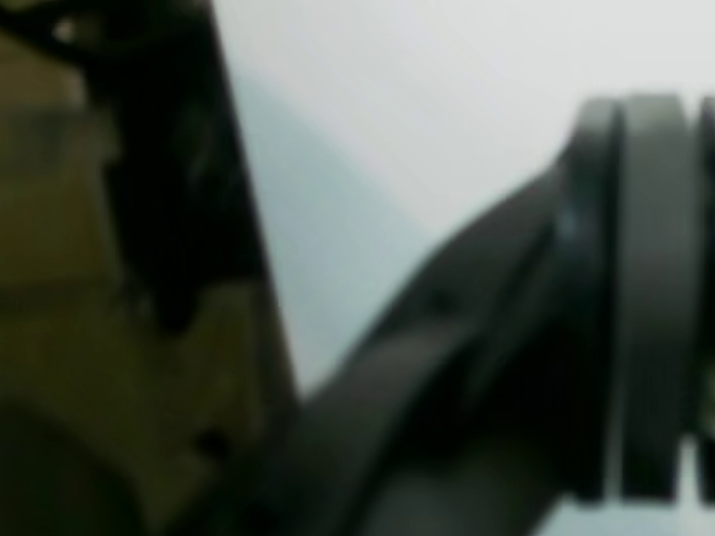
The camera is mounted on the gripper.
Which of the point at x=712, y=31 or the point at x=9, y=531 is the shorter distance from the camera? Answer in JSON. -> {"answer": "point at x=712, y=31"}
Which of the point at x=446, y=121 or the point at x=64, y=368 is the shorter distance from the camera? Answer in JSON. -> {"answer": "point at x=446, y=121"}
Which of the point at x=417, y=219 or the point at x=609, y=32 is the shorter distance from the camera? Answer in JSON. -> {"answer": "point at x=609, y=32"}
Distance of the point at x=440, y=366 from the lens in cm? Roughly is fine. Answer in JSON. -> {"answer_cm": 8}
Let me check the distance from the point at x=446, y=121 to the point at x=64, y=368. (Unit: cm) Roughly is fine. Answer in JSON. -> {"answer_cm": 166}
